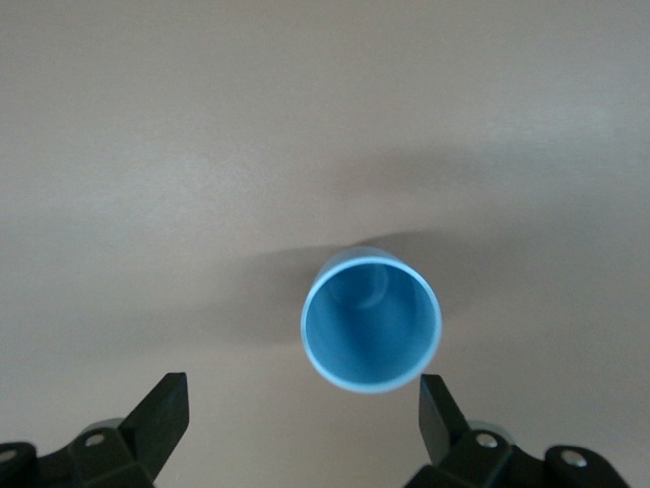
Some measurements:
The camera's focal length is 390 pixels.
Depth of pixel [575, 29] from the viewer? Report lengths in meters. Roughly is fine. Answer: That's 0.29 meters.
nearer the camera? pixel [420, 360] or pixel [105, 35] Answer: The nearer one is pixel [420, 360].
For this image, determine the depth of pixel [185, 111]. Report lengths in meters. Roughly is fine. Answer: Approximately 0.30 meters.
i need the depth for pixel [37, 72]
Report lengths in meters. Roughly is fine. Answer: Somewhere near 0.29 meters.
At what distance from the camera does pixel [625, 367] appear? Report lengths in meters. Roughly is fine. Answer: Estimated at 0.33 meters.
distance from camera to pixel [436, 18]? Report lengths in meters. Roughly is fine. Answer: Maybe 0.29 meters.
